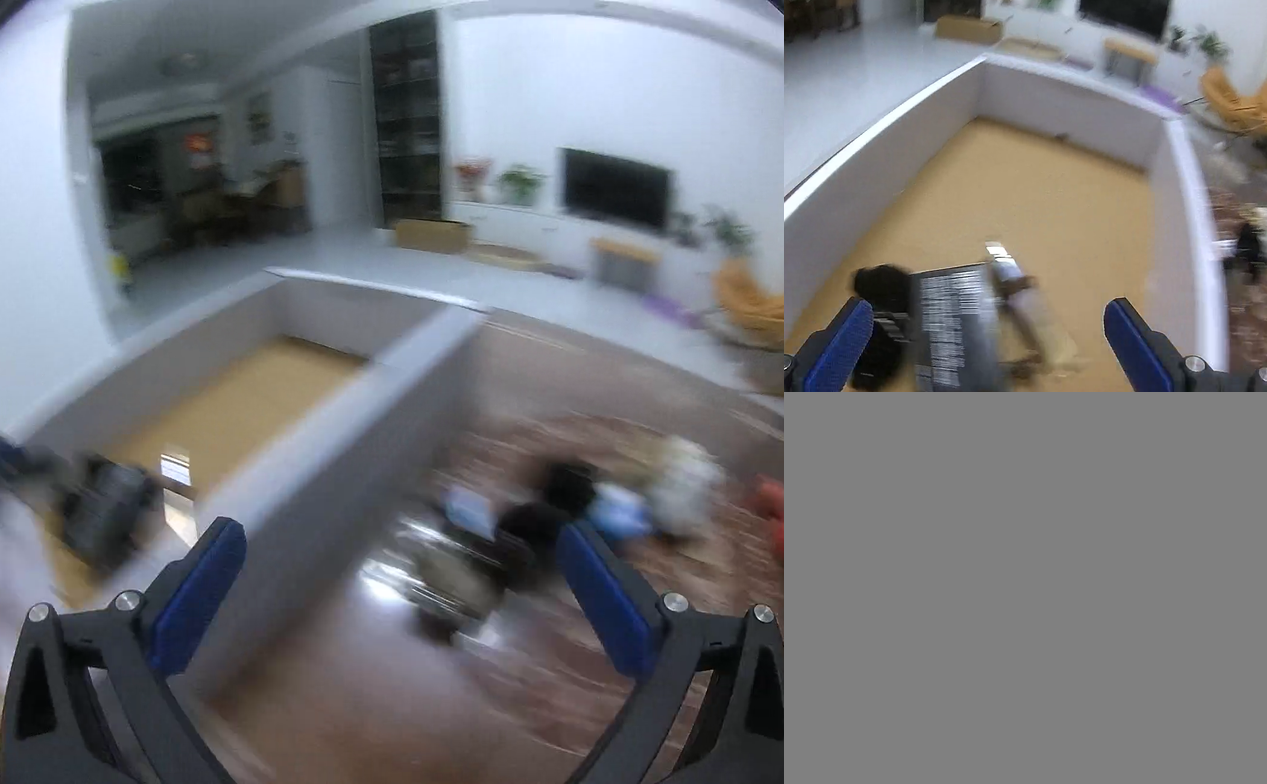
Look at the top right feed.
Prompt: Let me know whether the white bin located at column 839, row 173 is farther from the camera than 10 centimetres. Answer yes or no.
Response: yes

Prompt: How far is the black box located at column 957, row 330 from where the picture was taken? Answer in centimeters.
Response: 18.6 centimetres

Prompt: The surface at column 1194, row 229 — depth? Answer in centimeters.
Response: 23.2 centimetres

Prompt: Between the surface at column 1039, row 144 and the perfume bottle located at column 1017, row 299, what's closest to the camera?
Response: the perfume bottle located at column 1017, row 299

Prompt: What's the camera's distance to the surface at column 938, row 266? Answer in centimeters.
Response: 26.8 centimetres

Prompt: Please compare the surface at column 1050, row 366 and the surface at column 910, row 64 and say which is nearer to the camera.
Response: the surface at column 1050, row 366

Prompt: How far away from the viewer does the surface at column 1106, row 28 sit? Answer in centimeters.
Response: 248.4 centimetres

